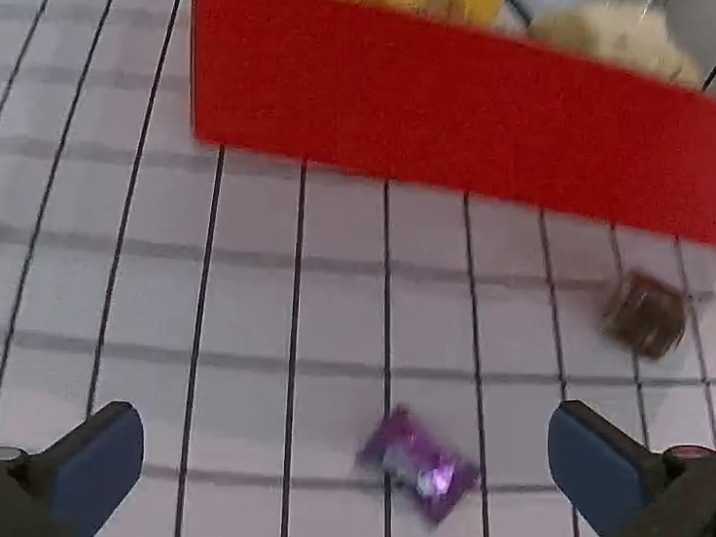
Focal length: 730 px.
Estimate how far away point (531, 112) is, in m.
0.280
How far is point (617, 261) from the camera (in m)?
0.335
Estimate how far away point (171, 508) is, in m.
0.245
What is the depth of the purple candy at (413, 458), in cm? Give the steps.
True size ≈ 4.2 cm
Edges: (377, 427), (459, 499)
Apparent size = √((459 − 377)² + (499 − 427)²) = 109 px
Distance from the camera = focal length × true size / apparent size = 730 × 4.2 / 109 = 28.1 cm
